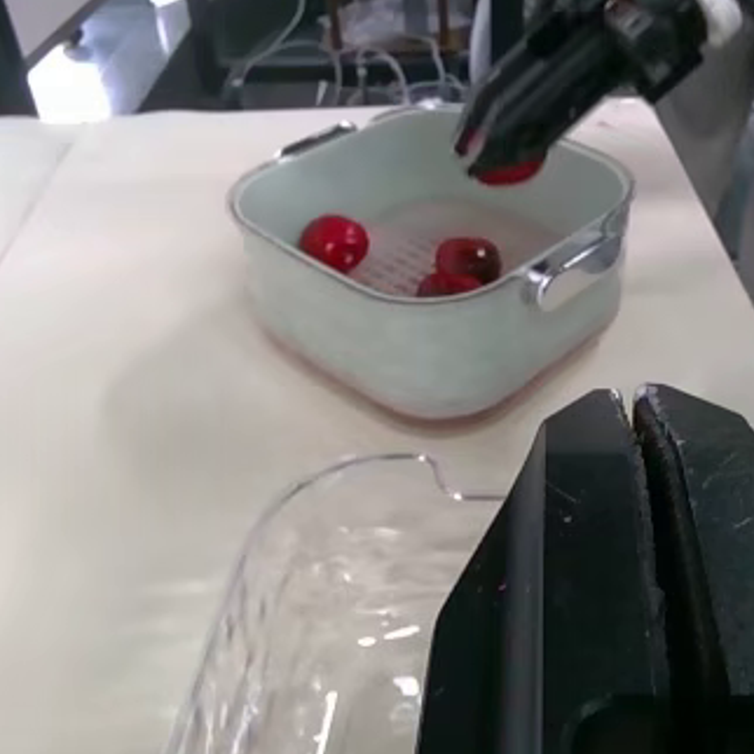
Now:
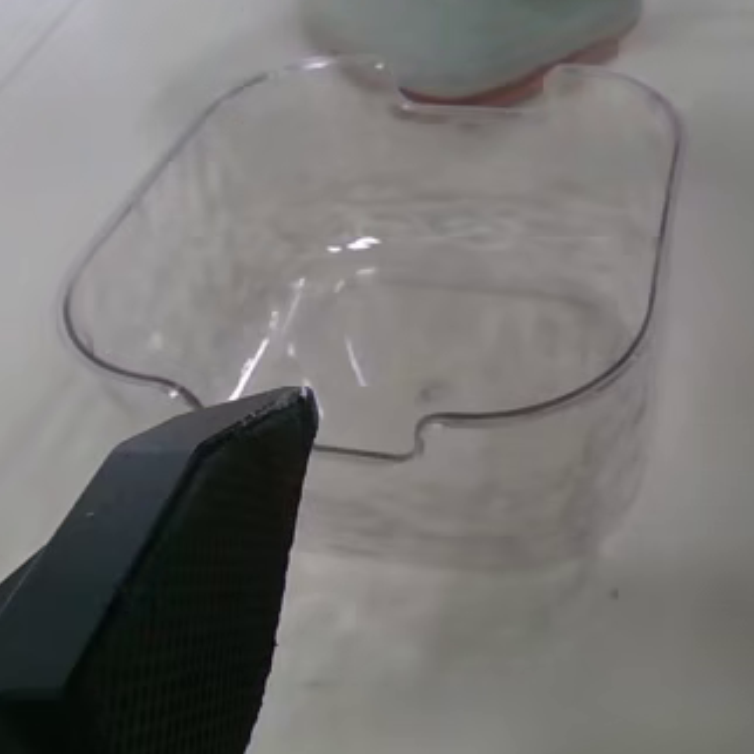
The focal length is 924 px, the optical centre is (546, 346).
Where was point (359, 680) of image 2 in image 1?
out of view
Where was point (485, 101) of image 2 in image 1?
[484, 419]
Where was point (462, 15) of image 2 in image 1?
[468, 346]
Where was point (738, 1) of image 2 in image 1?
[701, 271]
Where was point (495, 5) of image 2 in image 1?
[500, 333]
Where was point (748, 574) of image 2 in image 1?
out of view
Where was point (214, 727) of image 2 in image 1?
on the gripper
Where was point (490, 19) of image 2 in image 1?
[495, 346]
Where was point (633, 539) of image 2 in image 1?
out of view
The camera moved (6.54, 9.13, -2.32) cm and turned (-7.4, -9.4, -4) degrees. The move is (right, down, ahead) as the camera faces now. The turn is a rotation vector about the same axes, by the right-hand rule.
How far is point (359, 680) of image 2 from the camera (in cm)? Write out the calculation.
Same point in image 1: out of view, so can't triangulate
Depth by eye ≈ 22.7 cm
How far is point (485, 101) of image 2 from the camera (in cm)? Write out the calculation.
Same point in image 1: (484, 419)
Lens distortion: small
Corrected for the turn = (484, 419) rotated by (7.4, 9.4, 4) degrees = (635, 300)
Shift in y = 300 − 101 = 199 px
Pixels from centre = 300 − 346 = -46 px
Depth = (focal length × move down − pixels from centre × move ahead) ÷ shift = (924 × 9.13 − (-46) × (-2.32)) ÷ 199 = (8436.12 − 106.72) ÷ 199 = 8329.4 ÷ 199 = 41.9 cm
